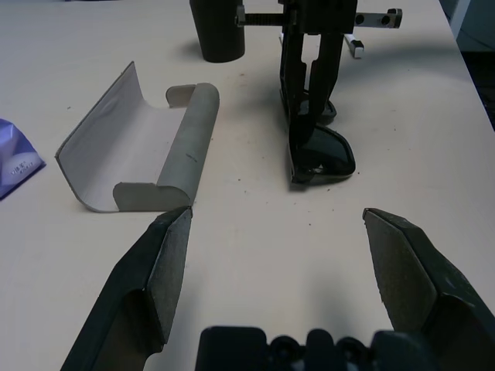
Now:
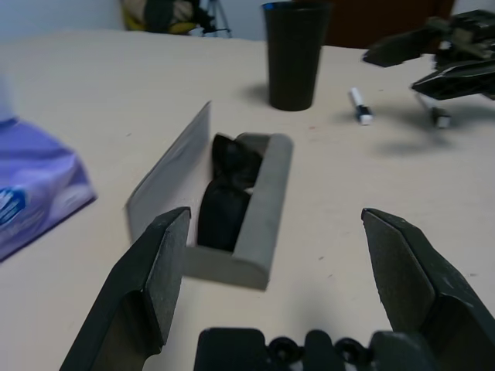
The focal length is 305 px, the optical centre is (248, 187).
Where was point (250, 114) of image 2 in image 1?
[185, 71]
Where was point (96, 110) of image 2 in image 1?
[36, 88]
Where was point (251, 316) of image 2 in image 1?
hidden
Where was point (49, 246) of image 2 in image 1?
[7, 209]
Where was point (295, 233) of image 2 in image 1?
[219, 163]
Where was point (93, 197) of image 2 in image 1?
[42, 163]
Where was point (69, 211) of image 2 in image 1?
[20, 177]
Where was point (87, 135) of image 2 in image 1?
[31, 113]
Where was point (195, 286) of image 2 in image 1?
[134, 216]
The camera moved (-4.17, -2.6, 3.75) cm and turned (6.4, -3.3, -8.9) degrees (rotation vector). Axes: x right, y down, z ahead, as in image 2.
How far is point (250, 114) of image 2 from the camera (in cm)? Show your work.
In image 1: (185, 71)
Lens distortion: small
With the camera's turn undone = (185, 71) rotated by (-6.4, 3.3, 8.9) degrees = (220, 103)
Shift in x = 220 - 250 = -30 px
Pixels from centre = 220 - 248 = -28 px
Depth = (focal length · move right - pixels from centre · move ahead) / shift = (305 · (-4.17) - (-28) · 3.75) / (-30) = (-1271.85 - (-105)) / (-30) = -1166.85 / (-30) = 38.9 cm
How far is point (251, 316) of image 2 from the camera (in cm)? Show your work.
In image 1: hidden, so can't triangulate
Estimated depth ≈ 16.5 cm
